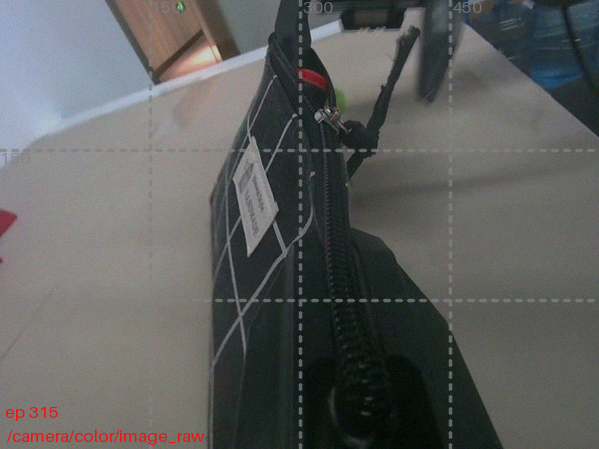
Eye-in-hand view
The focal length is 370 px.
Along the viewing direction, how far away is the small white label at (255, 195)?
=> I'd estimate 16.1 centimeters.
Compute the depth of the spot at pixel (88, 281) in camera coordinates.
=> About 27.8 centimeters.
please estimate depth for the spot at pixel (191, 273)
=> 24.0 centimeters.
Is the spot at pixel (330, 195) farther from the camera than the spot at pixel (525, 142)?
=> No
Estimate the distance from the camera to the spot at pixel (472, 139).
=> I'd estimate 24.7 centimeters.
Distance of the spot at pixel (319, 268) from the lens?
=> The spot at pixel (319, 268) sits about 7.3 centimeters away.
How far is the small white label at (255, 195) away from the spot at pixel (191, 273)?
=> Looks like 10.4 centimeters.
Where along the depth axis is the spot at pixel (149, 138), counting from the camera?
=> I'd estimate 48.8 centimeters.
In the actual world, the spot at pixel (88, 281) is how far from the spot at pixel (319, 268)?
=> 26.5 centimeters or so.
